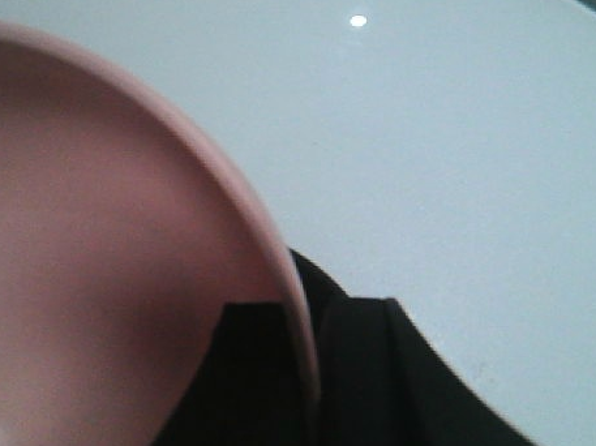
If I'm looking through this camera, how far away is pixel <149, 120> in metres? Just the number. 0.128
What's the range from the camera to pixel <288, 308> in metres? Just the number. 0.105
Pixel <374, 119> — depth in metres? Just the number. 0.485
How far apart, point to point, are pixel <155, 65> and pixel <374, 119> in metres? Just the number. 0.171
